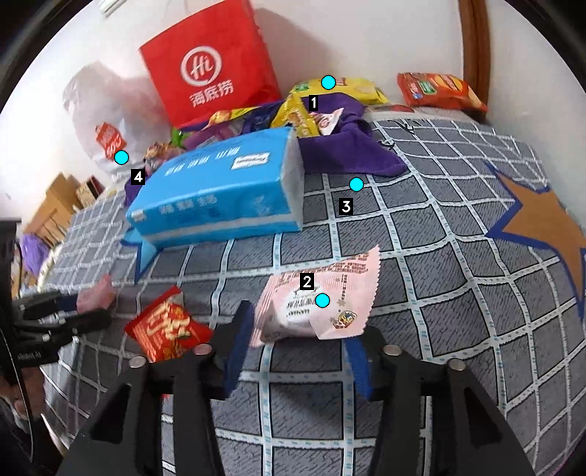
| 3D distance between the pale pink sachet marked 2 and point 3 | 13.3 cm |
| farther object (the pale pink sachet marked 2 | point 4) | point 4 |
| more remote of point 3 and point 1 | point 1 |
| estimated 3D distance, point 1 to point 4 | 48.6 cm |
